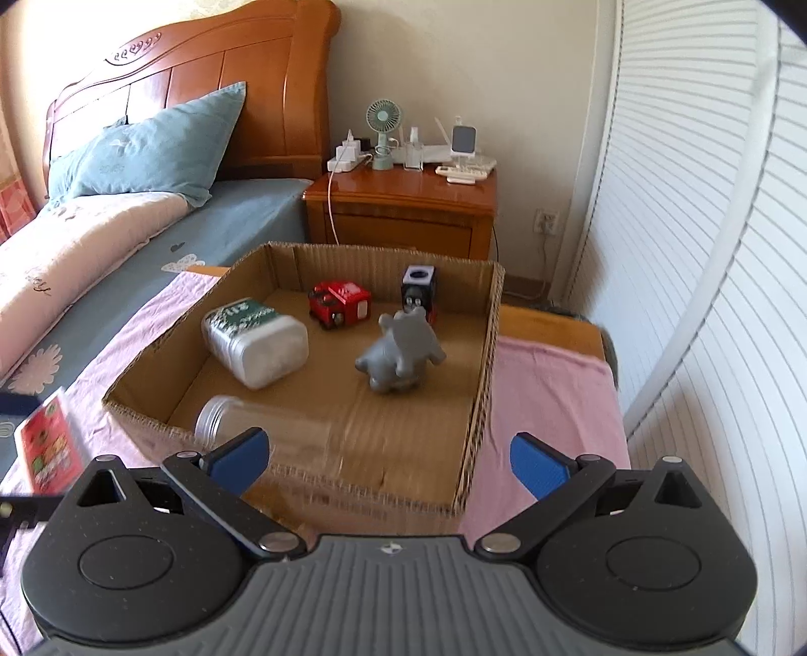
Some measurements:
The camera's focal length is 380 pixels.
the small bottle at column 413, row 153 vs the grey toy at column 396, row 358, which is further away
small bottle
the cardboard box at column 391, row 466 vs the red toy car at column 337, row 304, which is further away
red toy car
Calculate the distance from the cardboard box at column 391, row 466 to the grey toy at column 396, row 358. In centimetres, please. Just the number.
7.3
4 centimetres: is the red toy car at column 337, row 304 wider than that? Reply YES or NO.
YES
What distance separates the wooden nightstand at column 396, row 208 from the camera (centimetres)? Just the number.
83.9
